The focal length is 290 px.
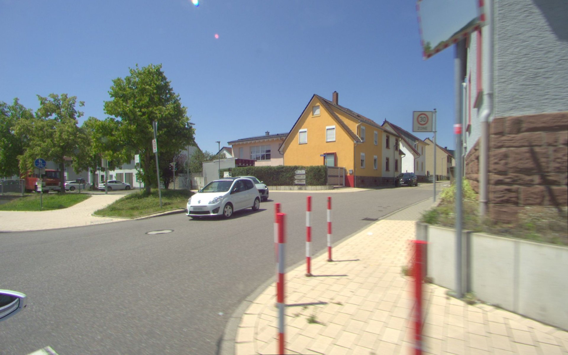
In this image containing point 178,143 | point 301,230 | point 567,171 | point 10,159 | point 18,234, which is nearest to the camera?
point 567,171

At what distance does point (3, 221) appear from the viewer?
1269 cm

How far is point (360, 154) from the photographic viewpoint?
30239 mm

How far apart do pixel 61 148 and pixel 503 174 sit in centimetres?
3063

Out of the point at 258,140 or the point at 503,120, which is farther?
the point at 258,140

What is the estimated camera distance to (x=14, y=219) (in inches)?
511

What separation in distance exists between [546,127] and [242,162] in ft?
105

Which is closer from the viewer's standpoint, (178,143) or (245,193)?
(245,193)

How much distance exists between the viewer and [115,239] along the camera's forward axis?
7.45 metres

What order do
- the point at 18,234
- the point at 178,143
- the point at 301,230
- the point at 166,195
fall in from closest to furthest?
1. the point at 301,230
2. the point at 18,234
3. the point at 166,195
4. the point at 178,143

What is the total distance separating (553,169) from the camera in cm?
360

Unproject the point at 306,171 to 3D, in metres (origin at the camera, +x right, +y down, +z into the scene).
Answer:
(2.50, -1.21, 32.40)

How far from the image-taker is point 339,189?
2571cm

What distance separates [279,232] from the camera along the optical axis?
7833 millimetres

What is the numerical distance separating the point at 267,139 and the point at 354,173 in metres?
14.7

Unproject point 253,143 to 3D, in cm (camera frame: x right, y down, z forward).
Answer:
(-441, -540, 4129)

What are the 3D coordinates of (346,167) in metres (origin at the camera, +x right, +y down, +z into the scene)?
(6.34, -1.52, 29.49)

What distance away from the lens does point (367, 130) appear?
104 ft

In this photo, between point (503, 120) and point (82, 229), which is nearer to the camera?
point (503, 120)

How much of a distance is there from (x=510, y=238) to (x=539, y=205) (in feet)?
2.85

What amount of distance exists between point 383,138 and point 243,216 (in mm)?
29245

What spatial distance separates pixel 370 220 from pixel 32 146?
30.0m

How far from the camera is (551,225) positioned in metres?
3.19
